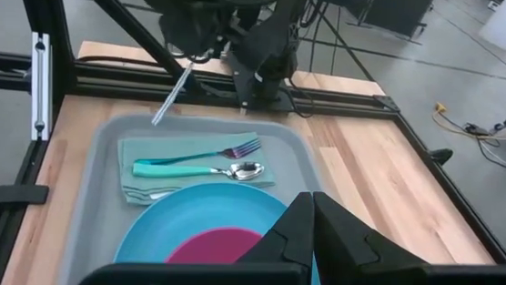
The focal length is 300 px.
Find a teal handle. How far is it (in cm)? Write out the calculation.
Position in the image: (143, 169)
Edge pixels: (133, 169), (208, 174)
Span in the image = sqrt((208 - 133)**2 + (174 - 169)**2) = 75 px
Physical span ~ 10.7 cm
Depth = focal length * physical span / span in the image = 300 * 10.7 / 75 = 42.8 cm
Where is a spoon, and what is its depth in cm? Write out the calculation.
Position in the image: (244, 171)
Edge pixels: (132, 171), (262, 171)
Span in the image = 262 - 132 = 130 px
Physical span ~ 19.7 cm
Depth = focal length * physical span / span in the image = 300 * 19.7 / 130 = 45.5 cm
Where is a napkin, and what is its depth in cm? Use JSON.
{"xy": [137, 148], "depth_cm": 46.3}
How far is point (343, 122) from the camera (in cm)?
70.4
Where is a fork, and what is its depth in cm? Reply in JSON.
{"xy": [234, 153], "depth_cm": 51.9}
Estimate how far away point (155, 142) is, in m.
0.483
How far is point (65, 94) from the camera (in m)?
0.499
